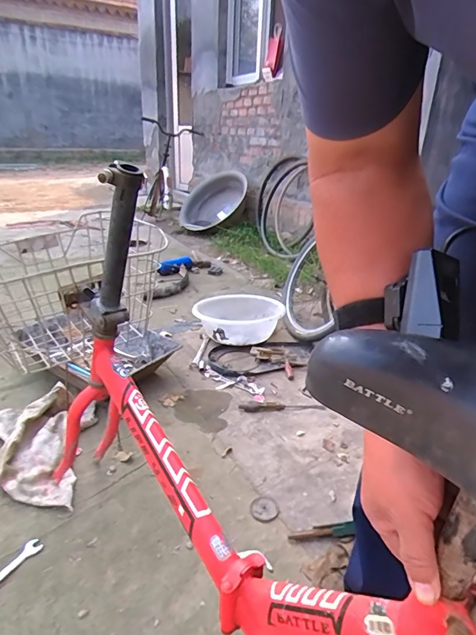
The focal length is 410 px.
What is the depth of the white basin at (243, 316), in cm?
156.2
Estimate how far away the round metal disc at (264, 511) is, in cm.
85.0
